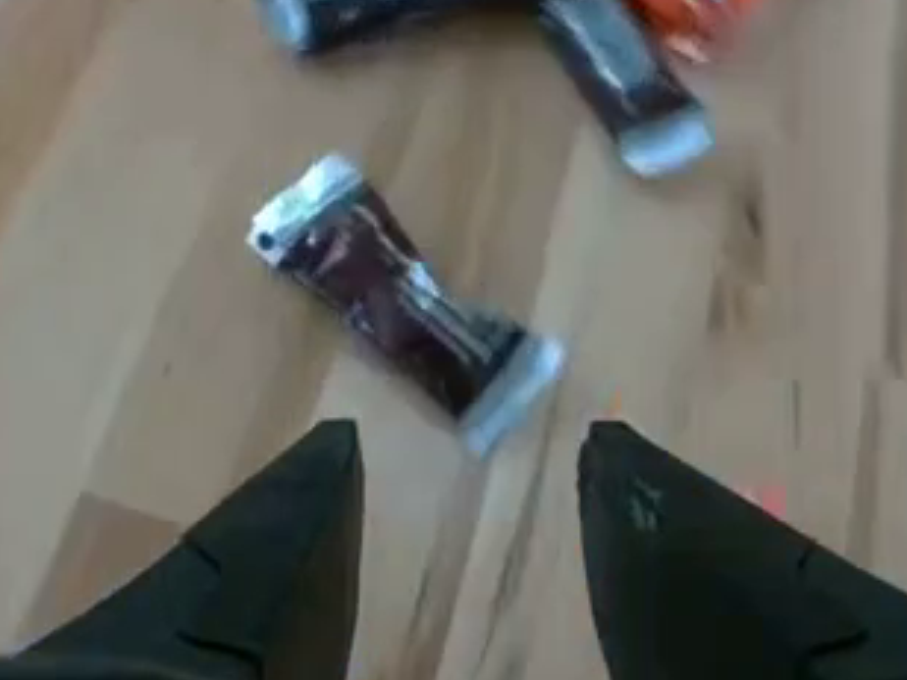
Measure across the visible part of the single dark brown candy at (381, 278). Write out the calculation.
Actual size ≈ 7.9 cm
Edge pixels: (284, 190), (524, 408)
Size in pixels = √((524 − 284)² + (408 − 190)²) = 324 px
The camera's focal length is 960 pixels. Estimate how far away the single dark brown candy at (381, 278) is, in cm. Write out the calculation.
Distance from the camera = focal length × actual size ÷ size in pixels = 960 × 7.9 ÷ 324 = 23.4 cm
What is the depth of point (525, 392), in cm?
22.8
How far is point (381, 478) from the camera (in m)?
0.22
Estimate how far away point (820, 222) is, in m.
0.27
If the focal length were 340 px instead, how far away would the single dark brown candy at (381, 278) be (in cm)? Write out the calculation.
Distance from the camera = focal length × actual size ÷ size in pixels = 340 × 7.9 ÷ 324 = 8.3 cm
